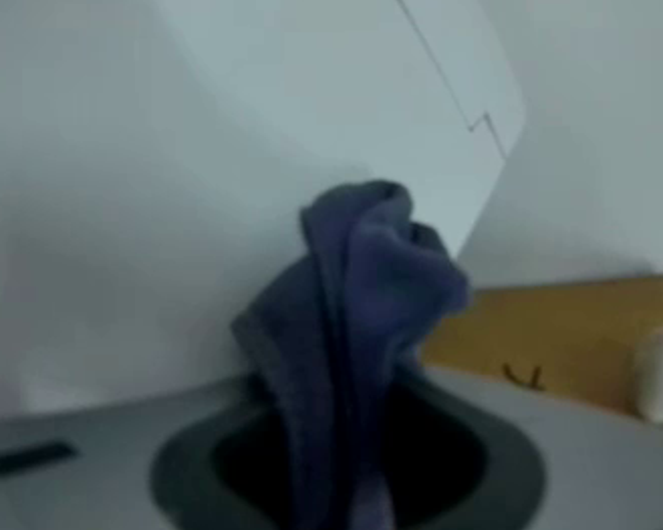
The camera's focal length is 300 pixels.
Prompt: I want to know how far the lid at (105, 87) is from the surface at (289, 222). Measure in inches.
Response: 3.0 in

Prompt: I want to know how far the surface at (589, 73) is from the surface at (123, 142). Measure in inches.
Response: 20.8 in

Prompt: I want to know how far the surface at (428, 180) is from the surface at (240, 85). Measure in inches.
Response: 4.4 in

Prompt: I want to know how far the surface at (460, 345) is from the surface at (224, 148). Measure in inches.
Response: 21.6 in

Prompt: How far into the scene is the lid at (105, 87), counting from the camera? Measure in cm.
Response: 7.3 cm

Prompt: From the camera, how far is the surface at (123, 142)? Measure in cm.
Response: 7.8 cm

